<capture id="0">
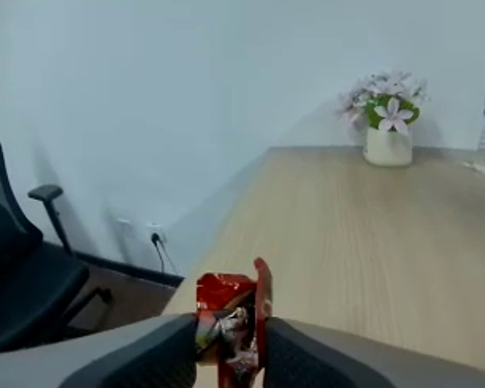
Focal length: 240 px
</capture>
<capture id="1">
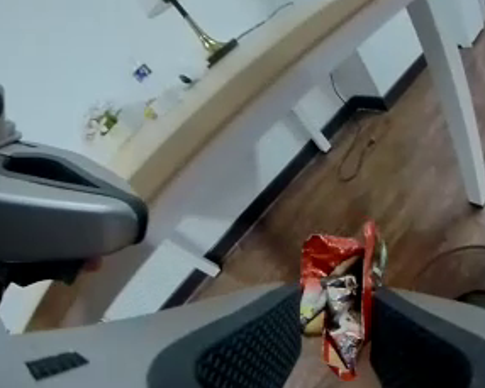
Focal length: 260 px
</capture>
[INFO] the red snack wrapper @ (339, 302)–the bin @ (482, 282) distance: 71.6 cm
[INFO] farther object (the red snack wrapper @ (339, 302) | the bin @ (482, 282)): The bin
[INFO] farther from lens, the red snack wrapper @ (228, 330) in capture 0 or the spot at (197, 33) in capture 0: The spot at (197, 33) in capture 0
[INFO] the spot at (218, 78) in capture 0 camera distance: 61.6 cm
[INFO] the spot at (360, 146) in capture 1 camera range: 118.7 cm
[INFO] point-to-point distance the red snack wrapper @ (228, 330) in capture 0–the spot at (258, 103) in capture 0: 60.6 cm
